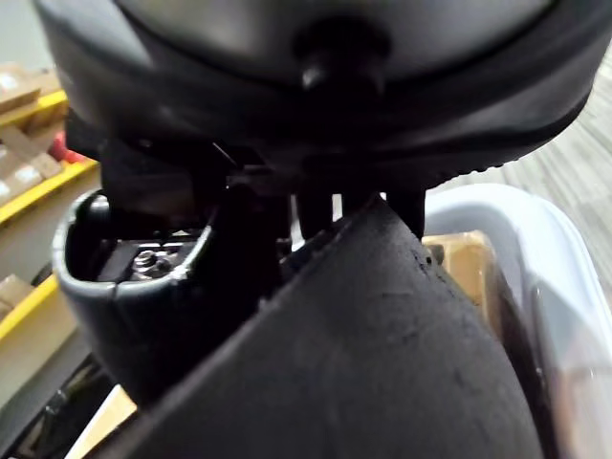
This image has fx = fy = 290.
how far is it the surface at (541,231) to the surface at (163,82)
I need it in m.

Roughly 0.183 metres.

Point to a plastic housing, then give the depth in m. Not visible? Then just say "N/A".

(382,363), 0.047 metres

